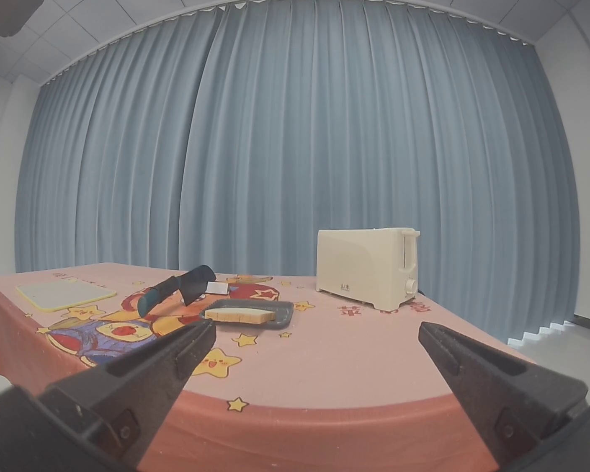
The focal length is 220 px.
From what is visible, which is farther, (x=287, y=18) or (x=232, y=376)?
(x=287, y=18)

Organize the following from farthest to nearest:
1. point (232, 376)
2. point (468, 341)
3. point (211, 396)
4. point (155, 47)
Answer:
point (155, 47) → point (232, 376) → point (211, 396) → point (468, 341)

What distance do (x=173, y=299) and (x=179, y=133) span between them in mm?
1252

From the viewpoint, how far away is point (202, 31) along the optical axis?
4.219 ft

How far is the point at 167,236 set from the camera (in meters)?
1.27

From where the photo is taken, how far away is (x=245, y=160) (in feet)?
4.08

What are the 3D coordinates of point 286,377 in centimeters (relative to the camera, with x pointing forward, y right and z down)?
(21.5, -1.2, 15.3)

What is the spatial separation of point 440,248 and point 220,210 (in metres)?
1.34

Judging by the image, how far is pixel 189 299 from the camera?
1.411ft

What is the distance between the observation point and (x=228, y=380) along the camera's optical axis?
0.678 feet

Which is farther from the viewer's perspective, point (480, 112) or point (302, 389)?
point (480, 112)

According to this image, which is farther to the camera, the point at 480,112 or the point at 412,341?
the point at 480,112

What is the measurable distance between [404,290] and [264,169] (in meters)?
1.05

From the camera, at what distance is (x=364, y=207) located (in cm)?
119.9

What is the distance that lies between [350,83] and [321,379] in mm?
1506

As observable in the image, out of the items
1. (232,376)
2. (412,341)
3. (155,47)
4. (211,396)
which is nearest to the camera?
(211,396)

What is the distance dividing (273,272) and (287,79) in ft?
4.04

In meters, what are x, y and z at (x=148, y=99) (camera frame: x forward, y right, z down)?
(1.310, -1.150, -1.006)

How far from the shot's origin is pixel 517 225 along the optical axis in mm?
1031

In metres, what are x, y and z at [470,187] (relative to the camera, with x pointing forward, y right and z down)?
(1.092, 1.100, -0.292)

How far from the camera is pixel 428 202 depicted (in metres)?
1.14

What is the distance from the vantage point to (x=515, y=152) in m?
1.01

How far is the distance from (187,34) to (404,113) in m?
1.86
